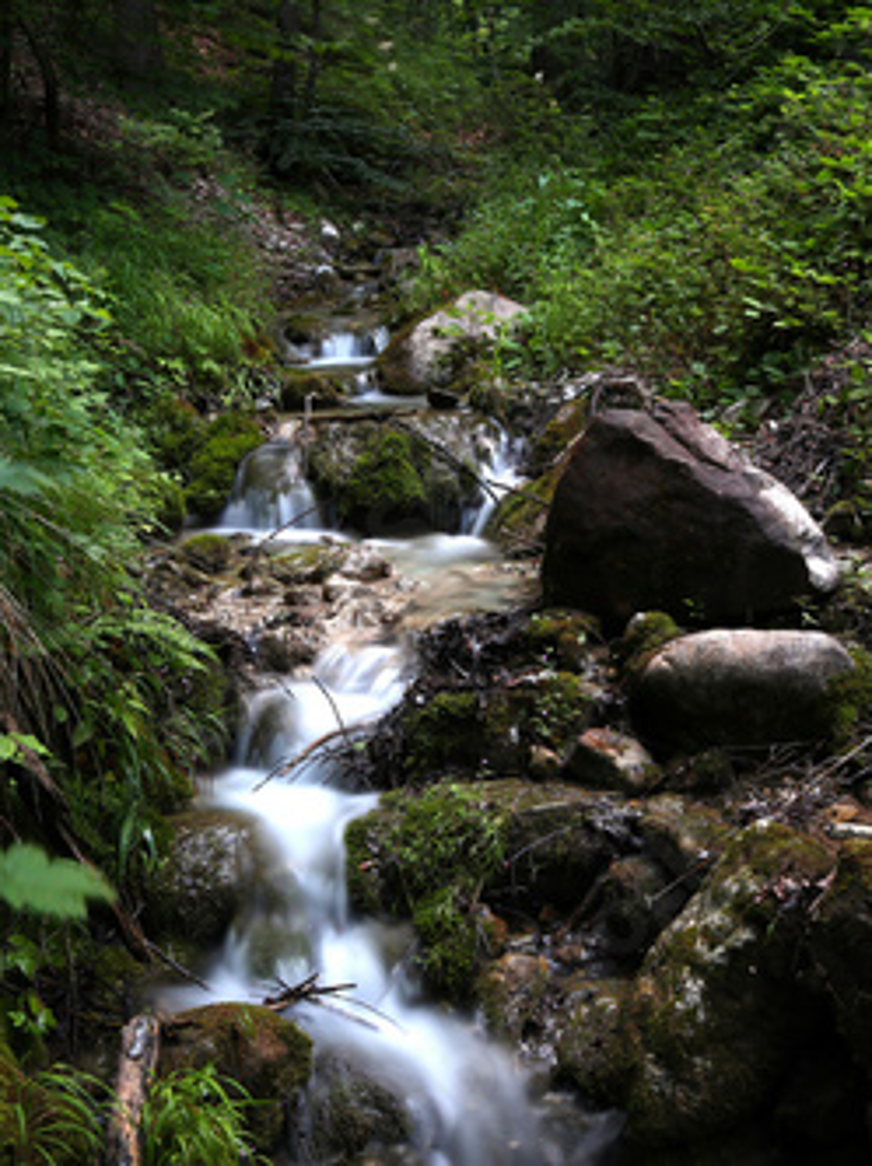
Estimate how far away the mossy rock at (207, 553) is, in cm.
639.6
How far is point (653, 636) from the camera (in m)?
4.348
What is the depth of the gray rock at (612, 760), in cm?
396.7
